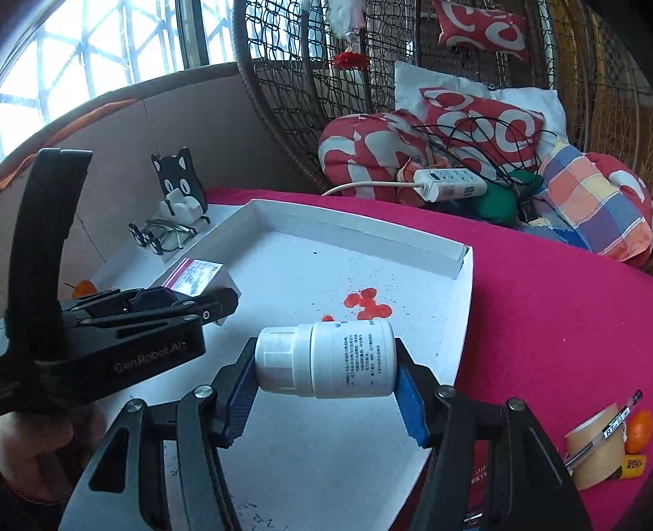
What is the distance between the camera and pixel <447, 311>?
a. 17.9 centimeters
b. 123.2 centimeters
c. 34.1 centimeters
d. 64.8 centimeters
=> a
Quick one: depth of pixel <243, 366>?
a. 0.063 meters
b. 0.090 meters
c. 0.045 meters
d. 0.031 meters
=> b
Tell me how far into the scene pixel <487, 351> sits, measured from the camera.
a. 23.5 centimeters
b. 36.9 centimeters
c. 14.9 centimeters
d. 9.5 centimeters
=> c
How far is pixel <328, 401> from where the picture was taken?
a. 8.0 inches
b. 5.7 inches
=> b
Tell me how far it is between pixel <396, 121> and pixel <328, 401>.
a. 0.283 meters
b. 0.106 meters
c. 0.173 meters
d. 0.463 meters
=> d
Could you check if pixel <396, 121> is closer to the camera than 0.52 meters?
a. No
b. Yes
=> b
